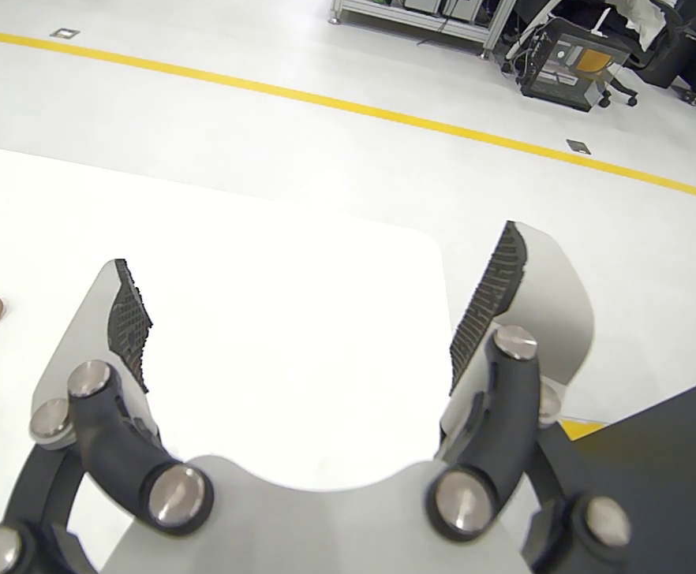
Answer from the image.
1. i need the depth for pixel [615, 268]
152.8 centimetres
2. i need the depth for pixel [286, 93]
179.7 centimetres
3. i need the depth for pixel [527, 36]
232.0 centimetres
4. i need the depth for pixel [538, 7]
226.2 centimetres
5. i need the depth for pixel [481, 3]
242.6 centimetres
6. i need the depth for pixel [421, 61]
231.0 centimetres
